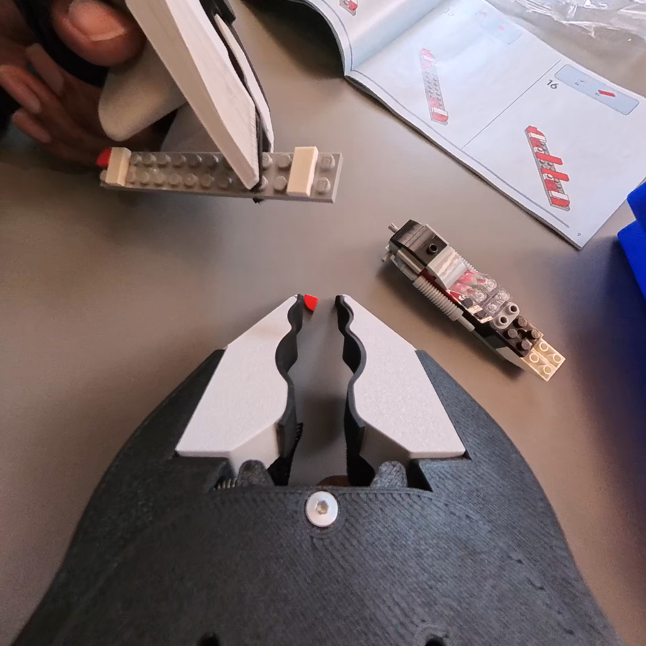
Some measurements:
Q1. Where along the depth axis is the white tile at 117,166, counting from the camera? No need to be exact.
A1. 12 cm.

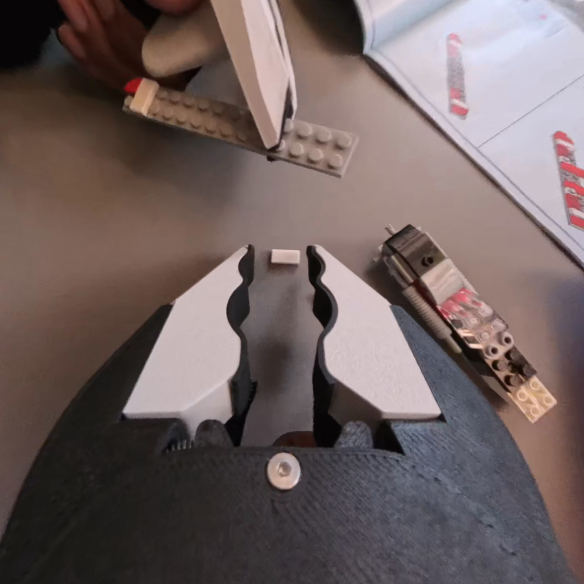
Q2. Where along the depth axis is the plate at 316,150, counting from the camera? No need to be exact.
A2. 10 cm.

